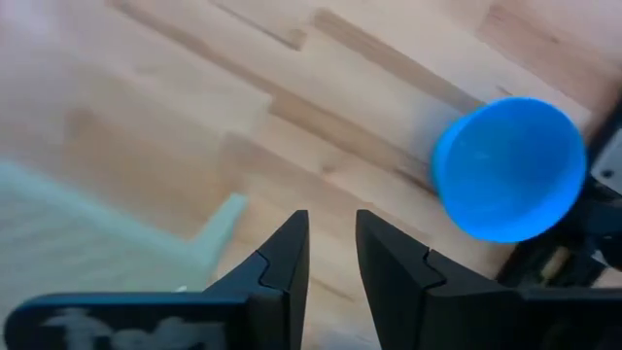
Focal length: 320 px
fingertip-to-blue bowl at (510, 167) lateral offset = 17.6 cm right
gripper advance to level with the blue bowl at (510, 167) = 18.0 cm
